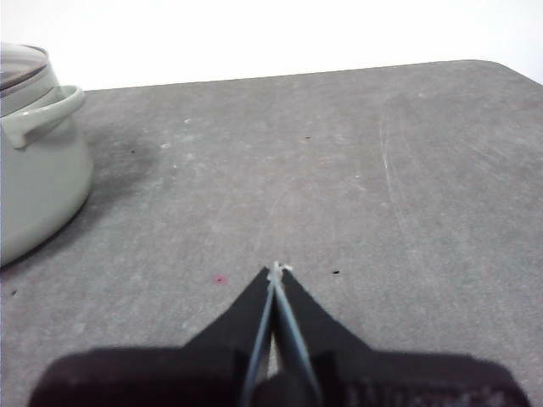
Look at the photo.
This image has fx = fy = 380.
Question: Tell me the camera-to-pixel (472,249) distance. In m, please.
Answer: 0.301 m

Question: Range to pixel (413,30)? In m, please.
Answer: 0.683 m

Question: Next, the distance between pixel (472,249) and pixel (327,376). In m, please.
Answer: 0.278 m

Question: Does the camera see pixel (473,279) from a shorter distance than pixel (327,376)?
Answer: nope

